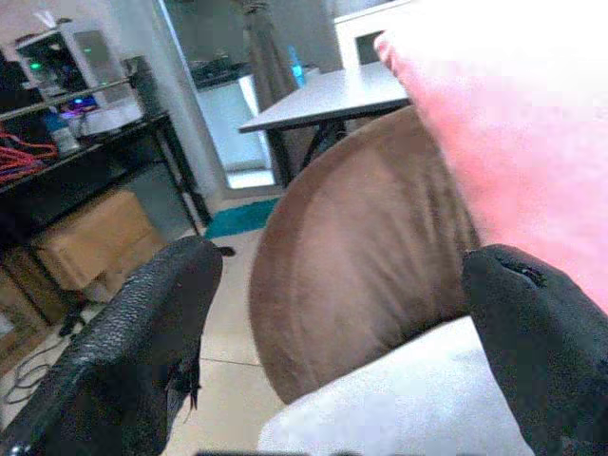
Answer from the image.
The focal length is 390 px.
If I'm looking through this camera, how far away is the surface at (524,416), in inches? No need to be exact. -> 3 in.
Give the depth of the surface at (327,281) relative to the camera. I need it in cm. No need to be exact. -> 57 cm.
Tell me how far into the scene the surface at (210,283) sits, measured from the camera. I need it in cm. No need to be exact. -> 10 cm.
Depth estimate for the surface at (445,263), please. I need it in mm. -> 661 mm.
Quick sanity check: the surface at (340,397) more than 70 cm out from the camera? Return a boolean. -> False
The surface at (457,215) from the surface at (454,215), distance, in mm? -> 5 mm.
